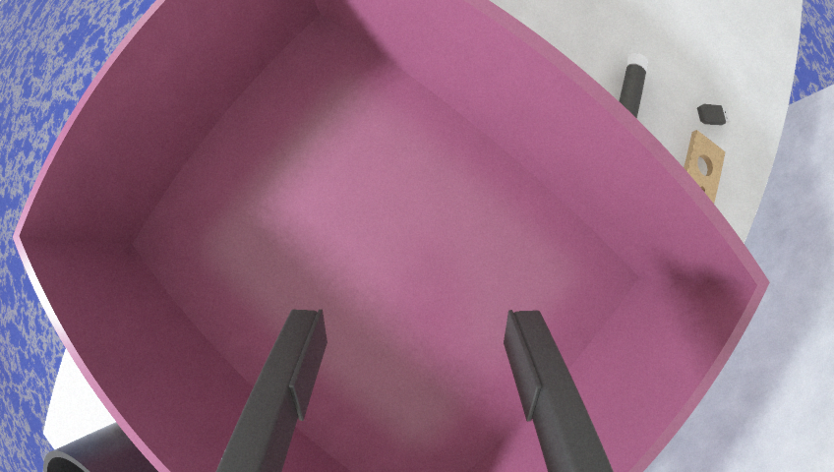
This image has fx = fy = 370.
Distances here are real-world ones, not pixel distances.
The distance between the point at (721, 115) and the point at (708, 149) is 4.7cm.
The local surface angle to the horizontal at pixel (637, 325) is 90 degrees.
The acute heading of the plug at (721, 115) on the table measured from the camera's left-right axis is 6 degrees.
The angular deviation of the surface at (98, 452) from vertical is 0 degrees.
